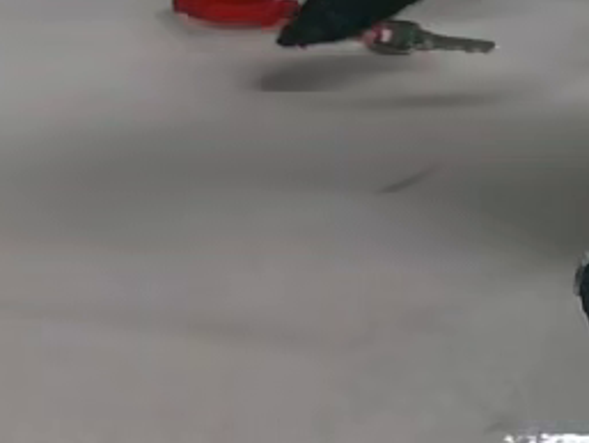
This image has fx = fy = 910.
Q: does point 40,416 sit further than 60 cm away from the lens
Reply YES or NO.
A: NO
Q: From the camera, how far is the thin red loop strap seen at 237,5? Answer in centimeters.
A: around 39.8 cm
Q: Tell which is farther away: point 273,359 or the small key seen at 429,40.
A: the small key seen at 429,40
